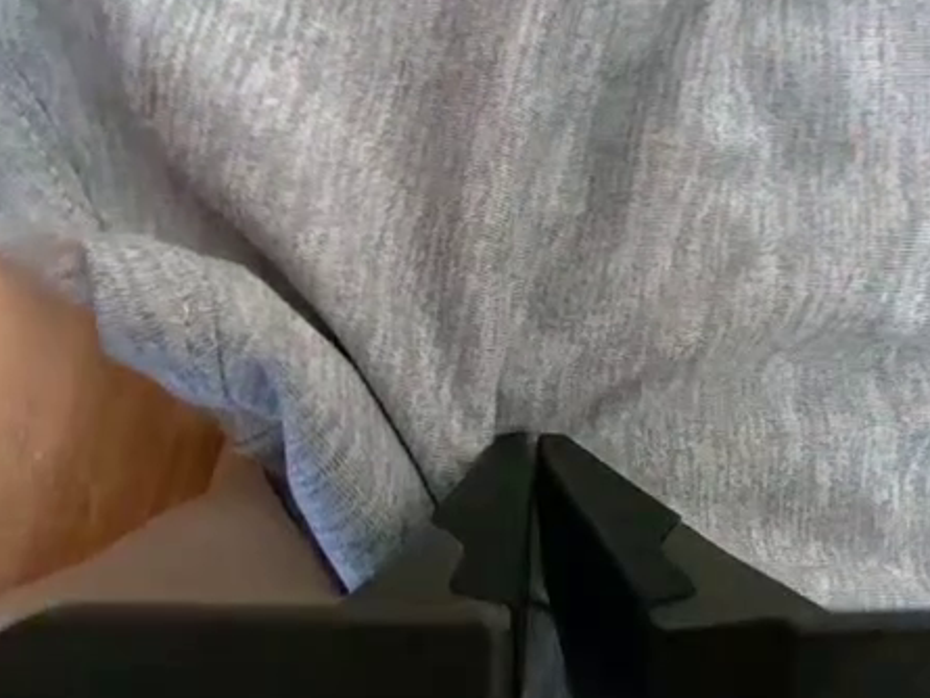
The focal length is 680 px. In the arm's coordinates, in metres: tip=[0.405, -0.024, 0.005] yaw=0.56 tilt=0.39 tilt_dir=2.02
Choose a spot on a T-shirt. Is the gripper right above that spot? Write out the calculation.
T-shirt: pixel (423, 452)
Spot straight below the gripper: (529, 457)
Offset right in the image ≈ -0.018 m
Offset up in the image ≈ 0.002 m
Image right, in the arm's axes = (cos(yaw), sin(yaw)) = (cos(0.56), sin(0.56)) = (0.847, 0.531)
Image up, in the arm's axes = (-sin(yaw), cos(yaw)) = (-0.531, 0.847)
Move = offset right · image right + offset up · image up = -0.018 · (0.847, 0.531) + 0.002 · (-0.531, 0.847) = (-0.016, -0.008) m
Target = tip + move = (0.405, -0.024) + (-0.016, -0.008) = (0.389, -0.032) m
Distance to move = √((-0.016)² + (-0.008)²) = 0.018 m
Lined up (within 0.02 m)? 0.018 < 0.02, so yes
